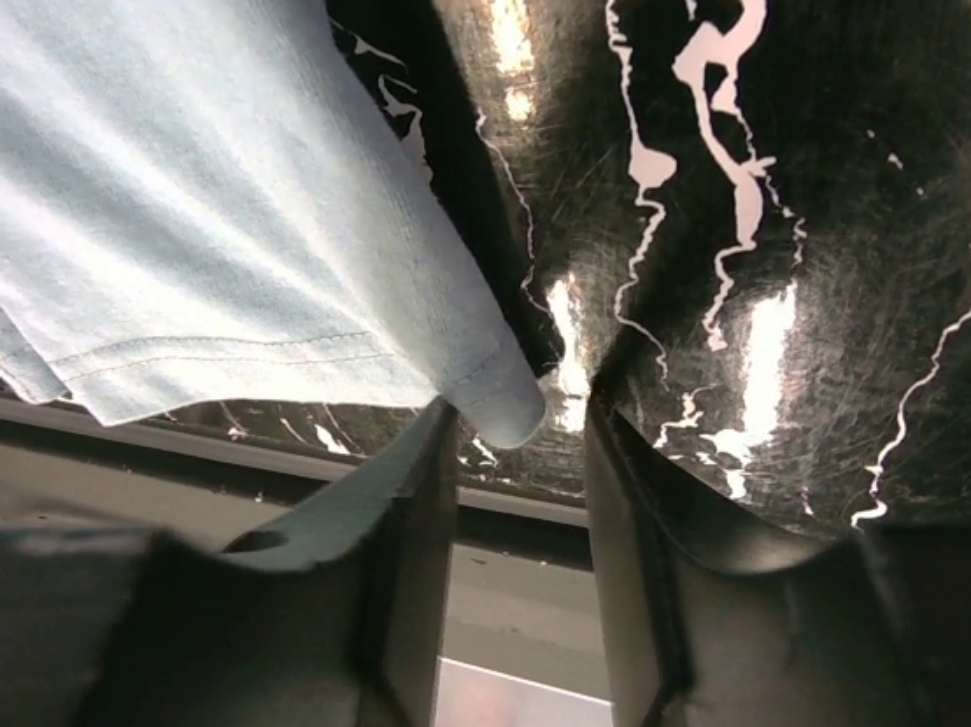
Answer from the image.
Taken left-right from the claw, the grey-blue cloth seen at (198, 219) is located 64 millimetres to the left.
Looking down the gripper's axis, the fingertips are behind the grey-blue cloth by 22 millimetres.
